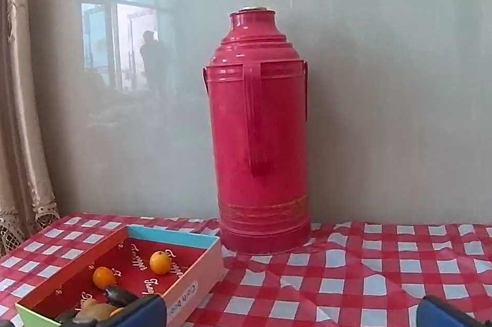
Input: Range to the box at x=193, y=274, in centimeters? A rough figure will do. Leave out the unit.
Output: 44
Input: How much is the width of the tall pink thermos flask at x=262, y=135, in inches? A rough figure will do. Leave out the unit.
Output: 6
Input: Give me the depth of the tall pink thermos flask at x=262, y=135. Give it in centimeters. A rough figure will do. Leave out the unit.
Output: 51
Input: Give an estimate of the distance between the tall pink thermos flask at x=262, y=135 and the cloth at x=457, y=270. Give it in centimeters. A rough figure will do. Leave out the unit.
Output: 33
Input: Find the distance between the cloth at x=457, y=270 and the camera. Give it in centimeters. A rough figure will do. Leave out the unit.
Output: 51
